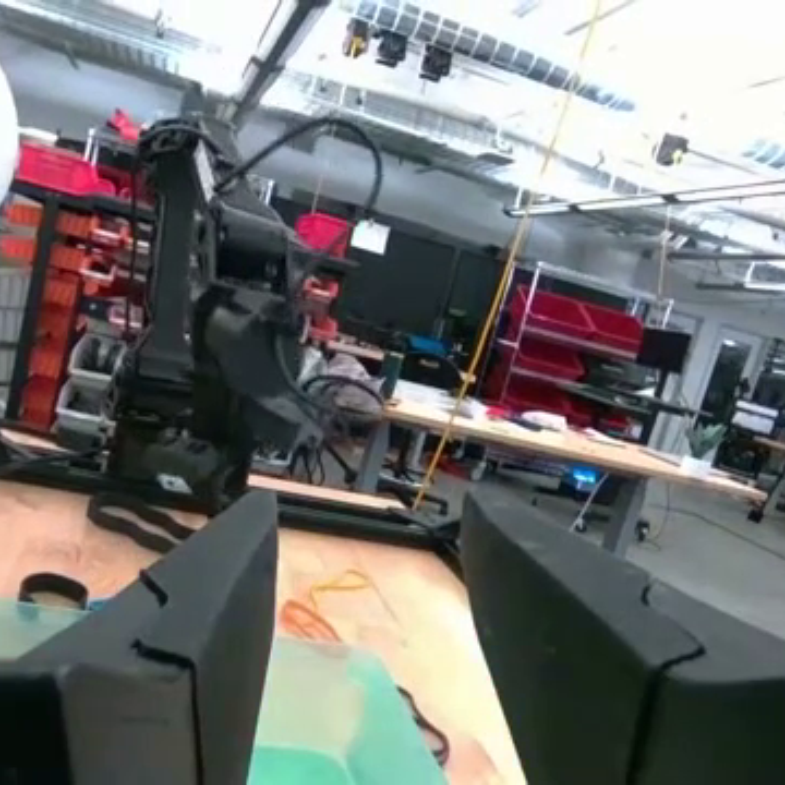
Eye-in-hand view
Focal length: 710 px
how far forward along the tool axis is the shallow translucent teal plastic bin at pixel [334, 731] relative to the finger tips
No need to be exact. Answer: About 23 cm.
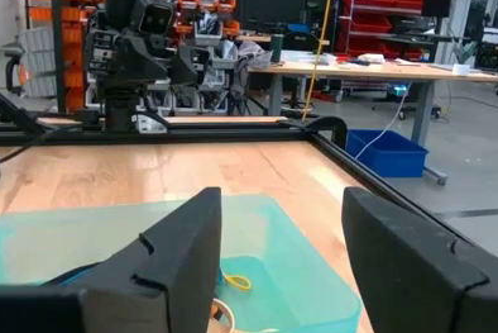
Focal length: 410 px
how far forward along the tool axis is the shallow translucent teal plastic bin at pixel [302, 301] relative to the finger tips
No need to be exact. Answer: About 18 cm.
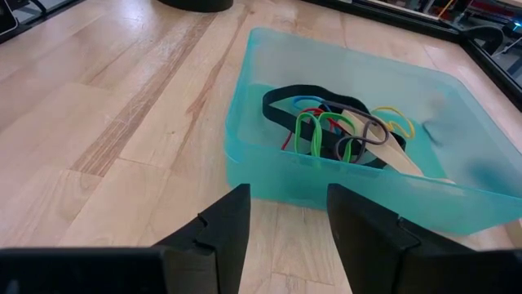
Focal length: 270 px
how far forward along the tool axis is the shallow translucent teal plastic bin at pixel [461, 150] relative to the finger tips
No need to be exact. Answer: About 17 cm.
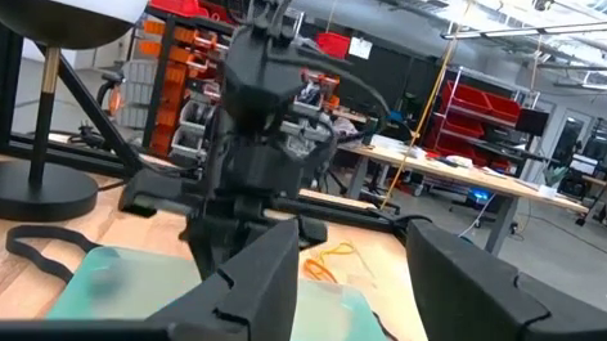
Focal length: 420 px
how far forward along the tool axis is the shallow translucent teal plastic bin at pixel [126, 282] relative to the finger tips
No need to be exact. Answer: About 22 cm.
